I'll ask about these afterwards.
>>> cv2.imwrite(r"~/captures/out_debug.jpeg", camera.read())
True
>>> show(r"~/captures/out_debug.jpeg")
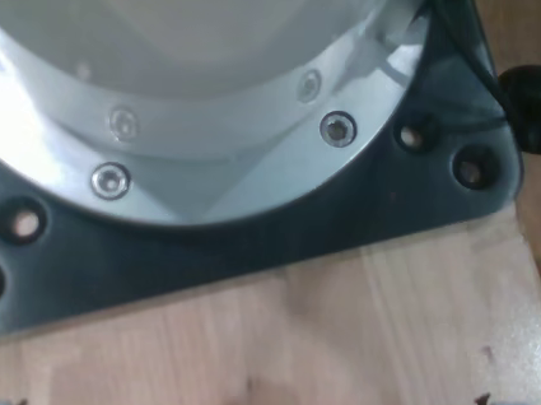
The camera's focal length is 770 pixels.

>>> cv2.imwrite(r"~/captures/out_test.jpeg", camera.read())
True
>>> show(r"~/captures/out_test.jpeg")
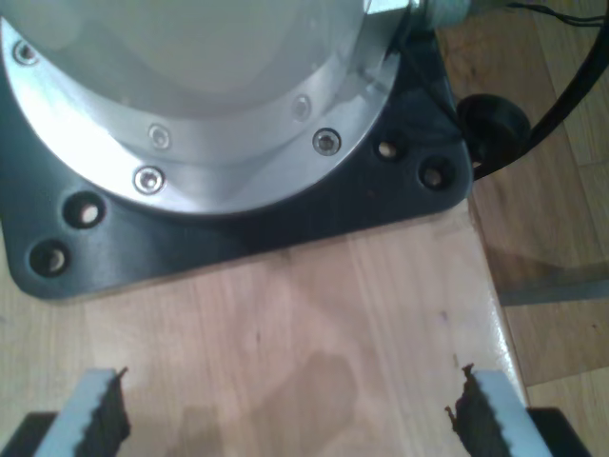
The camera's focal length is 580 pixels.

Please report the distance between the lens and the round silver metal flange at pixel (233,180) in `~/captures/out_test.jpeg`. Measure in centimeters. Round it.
The photo places the round silver metal flange at pixel (233,180) in `~/captures/out_test.jpeg` at a depth of 17 centimetres.
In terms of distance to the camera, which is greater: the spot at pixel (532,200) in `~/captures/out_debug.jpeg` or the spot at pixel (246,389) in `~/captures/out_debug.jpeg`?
Depth comparison of the spot at pixel (532,200) in `~/captures/out_debug.jpeg` and the spot at pixel (246,389) in `~/captures/out_debug.jpeg`: the farther is the spot at pixel (532,200) in `~/captures/out_debug.jpeg`.
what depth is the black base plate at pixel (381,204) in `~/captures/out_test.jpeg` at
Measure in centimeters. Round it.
The black base plate at pixel (381,204) in `~/captures/out_test.jpeg` has a depth from the camera of 19 centimetres.
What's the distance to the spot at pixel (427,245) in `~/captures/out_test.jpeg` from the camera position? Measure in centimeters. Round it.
The spot at pixel (427,245) in `~/captures/out_test.jpeg` is at a depth of 19 centimetres.
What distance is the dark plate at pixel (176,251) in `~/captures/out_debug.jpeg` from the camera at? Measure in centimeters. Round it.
The photo places the dark plate at pixel (176,251) in `~/captures/out_debug.jpeg` at a depth of 19 centimetres.
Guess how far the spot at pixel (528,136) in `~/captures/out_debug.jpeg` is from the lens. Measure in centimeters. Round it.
The camera is separated from the spot at pixel (528,136) in `~/captures/out_debug.jpeg` by 20 centimetres.
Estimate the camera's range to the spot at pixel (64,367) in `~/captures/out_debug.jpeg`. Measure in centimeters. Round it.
The estimated depth of the spot at pixel (64,367) in `~/captures/out_debug.jpeg` from the camera is 18 centimetres.
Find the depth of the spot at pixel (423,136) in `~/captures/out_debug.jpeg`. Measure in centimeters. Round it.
Relative to the camera, the spot at pixel (423,136) in `~/captures/out_debug.jpeg` sits at a depth of 20 centimetres.
